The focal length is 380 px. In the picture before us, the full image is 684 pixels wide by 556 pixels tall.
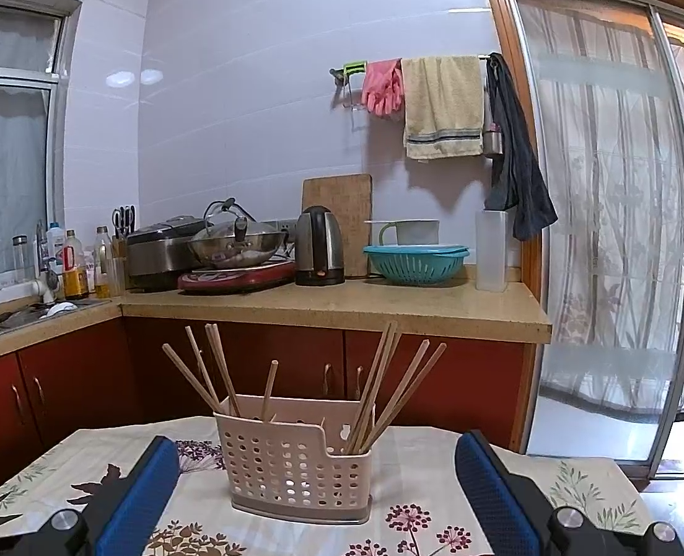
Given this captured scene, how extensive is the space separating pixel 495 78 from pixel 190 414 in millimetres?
1375

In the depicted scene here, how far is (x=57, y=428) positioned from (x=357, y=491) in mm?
884

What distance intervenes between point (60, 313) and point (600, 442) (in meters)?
2.069

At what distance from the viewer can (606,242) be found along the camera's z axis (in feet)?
3.988

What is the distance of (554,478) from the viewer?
1.442 ft

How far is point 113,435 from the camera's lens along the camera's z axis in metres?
0.588

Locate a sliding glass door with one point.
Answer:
(621, 217)

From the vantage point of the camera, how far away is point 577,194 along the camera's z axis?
1240mm

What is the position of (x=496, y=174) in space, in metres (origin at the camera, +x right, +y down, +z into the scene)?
(0.474, -0.331, 1.077)

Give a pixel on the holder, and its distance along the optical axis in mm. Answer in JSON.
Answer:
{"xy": [295, 465], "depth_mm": 388}

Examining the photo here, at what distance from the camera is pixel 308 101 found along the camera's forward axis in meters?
1.333

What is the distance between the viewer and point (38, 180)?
1.320 meters

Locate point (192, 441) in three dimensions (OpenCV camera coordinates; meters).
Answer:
(-0.268, 0.288, 0.597)

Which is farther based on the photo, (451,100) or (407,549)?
(451,100)

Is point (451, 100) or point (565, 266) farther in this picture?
point (565, 266)

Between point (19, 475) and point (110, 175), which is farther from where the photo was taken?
point (110, 175)

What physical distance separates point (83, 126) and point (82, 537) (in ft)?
6.242

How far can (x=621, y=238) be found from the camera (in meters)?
1.188

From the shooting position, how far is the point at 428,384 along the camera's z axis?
2.353 feet
